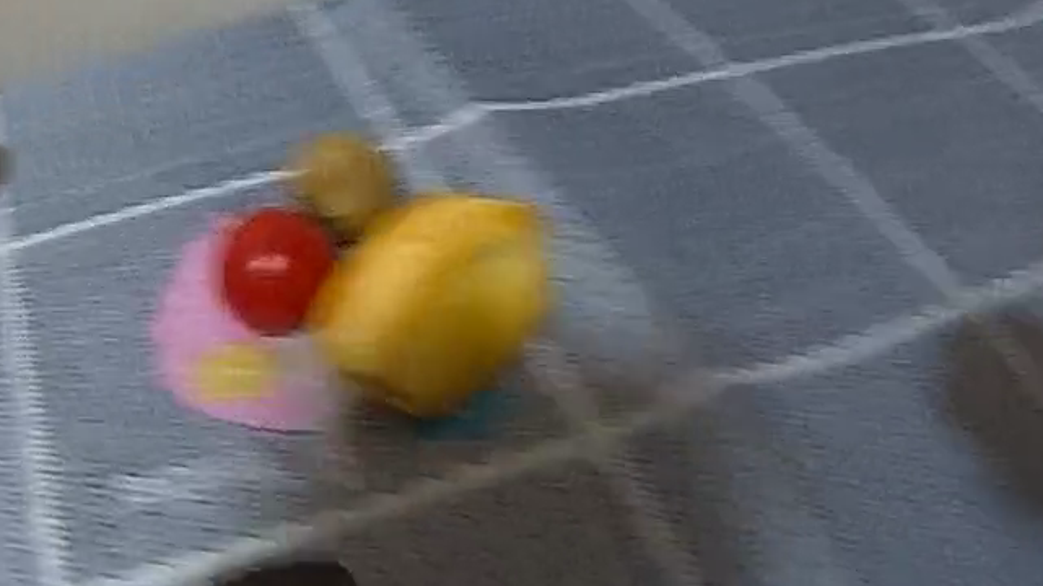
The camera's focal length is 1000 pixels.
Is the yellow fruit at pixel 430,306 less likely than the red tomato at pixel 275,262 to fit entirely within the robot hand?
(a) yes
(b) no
a
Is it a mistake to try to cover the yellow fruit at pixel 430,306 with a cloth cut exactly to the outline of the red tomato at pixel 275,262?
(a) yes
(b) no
a
